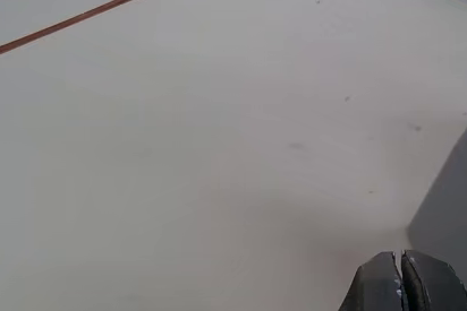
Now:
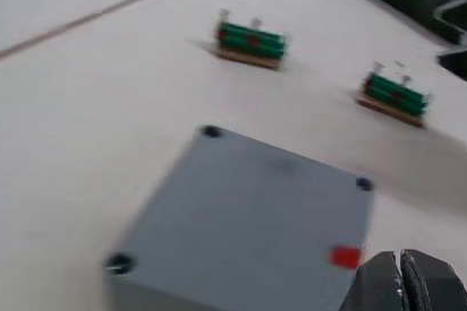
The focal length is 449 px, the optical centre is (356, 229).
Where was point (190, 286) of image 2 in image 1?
out of view
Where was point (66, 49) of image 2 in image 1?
out of view
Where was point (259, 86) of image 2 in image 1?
out of view
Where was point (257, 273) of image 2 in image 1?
out of view
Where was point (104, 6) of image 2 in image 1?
out of view
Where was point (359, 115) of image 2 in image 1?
out of view
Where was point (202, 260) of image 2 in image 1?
out of view
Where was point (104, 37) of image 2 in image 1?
out of view
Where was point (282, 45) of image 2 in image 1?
out of view
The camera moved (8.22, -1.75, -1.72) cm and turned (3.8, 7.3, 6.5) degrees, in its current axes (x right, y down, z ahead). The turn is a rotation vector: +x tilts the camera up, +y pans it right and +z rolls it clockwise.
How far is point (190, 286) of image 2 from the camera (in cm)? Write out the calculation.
Same point in image 1: out of view, so can't triangulate
Depth ≈ 12.5 cm
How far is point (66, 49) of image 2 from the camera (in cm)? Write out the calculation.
Same point in image 1: out of view, so can't triangulate
Depth ≈ 25.7 cm
